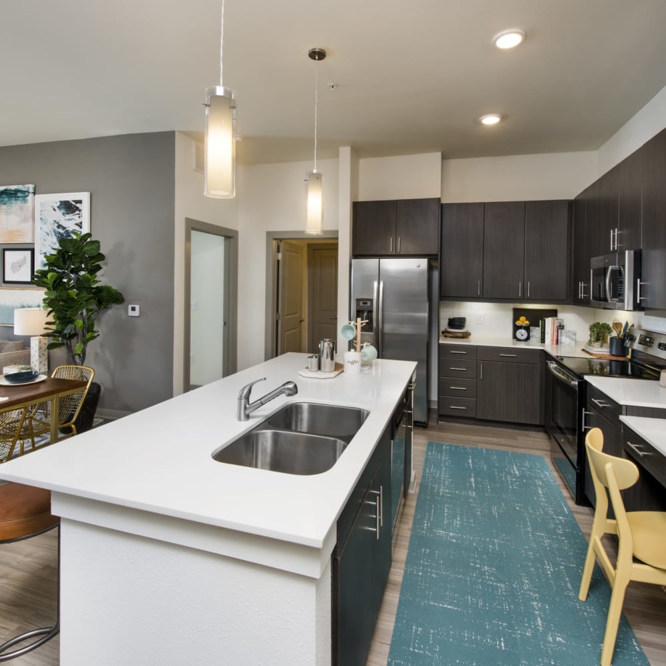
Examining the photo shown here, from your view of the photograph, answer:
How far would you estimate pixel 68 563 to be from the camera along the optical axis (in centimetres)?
125

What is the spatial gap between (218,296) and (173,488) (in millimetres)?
4407

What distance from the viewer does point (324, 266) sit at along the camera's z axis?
6730 mm

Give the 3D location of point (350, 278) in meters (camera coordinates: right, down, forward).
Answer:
(0.19, -0.57, 4.52)

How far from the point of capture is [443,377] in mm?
4488

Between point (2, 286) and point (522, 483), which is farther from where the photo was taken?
point (2, 286)

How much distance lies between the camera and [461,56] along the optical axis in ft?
8.80

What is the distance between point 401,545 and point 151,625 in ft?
5.07

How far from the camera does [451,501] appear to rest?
287cm

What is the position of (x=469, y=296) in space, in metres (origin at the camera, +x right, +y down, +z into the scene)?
(1.45, -0.39, 4.55)

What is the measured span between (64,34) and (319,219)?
189 cm

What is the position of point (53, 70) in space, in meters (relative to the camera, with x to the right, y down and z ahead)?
(-1.96, -1.84, 2.99)

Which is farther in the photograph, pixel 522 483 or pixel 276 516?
pixel 522 483

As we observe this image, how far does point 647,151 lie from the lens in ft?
8.34

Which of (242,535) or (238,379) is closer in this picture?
(242,535)

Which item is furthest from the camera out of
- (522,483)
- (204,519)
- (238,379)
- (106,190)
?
(106,190)

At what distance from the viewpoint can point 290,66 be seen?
112 inches

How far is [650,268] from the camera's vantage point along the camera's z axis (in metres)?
2.50

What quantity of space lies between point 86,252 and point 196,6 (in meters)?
2.52

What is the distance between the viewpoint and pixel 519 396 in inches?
168

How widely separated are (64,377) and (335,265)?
4.13 metres

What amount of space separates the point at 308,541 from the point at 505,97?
3.49m

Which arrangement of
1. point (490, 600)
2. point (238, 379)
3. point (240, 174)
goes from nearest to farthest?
point (490, 600), point (238, 379), point (240, 174)
